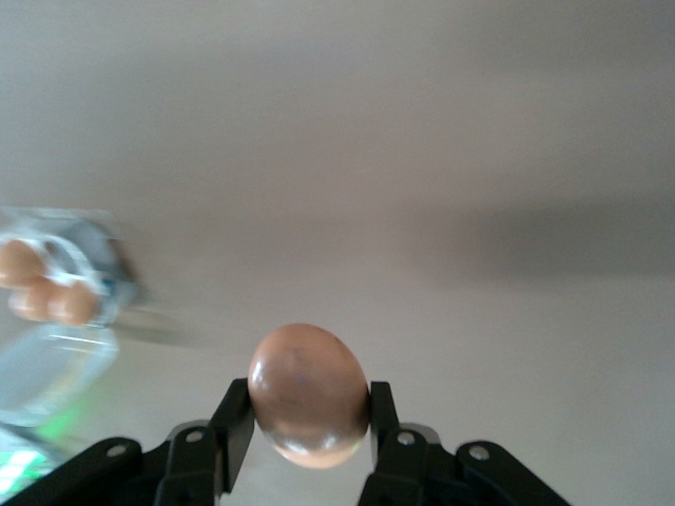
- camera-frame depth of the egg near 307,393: 14 cm
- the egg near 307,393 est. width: 4 cm
